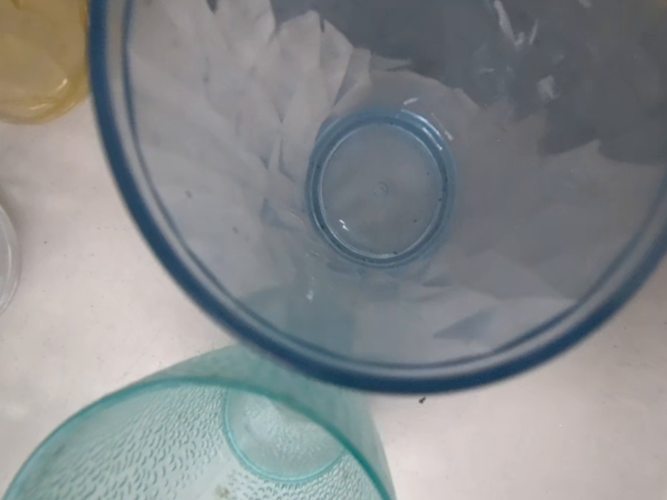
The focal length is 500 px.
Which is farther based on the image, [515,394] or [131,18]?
[515,394]

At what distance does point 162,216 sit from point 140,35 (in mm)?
23

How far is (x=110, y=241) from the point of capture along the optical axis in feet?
0.698

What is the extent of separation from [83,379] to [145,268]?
4.9 centimetres

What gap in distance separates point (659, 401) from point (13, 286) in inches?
10.62

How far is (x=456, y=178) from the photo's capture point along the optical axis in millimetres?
193

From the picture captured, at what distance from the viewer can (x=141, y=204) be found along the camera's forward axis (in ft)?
0.228

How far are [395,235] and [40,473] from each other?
13.9cm

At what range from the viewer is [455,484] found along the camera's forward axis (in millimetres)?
201

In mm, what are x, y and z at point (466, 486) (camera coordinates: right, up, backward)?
(57, -95, -201)

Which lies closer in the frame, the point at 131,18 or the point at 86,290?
the point at 131,18

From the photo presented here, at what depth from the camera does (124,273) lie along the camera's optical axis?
21.2 centimetres

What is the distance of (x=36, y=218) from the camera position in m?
0.215

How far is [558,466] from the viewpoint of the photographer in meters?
0.198

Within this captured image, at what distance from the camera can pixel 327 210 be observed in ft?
0.670

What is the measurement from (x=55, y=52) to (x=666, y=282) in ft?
0.804

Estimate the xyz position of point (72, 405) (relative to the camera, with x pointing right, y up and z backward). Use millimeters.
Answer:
(-105, -60, -214)

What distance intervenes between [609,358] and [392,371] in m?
0.171

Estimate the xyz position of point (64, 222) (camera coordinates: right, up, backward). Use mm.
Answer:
(-105, 9, -214)

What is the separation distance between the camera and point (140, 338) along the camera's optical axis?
212mm
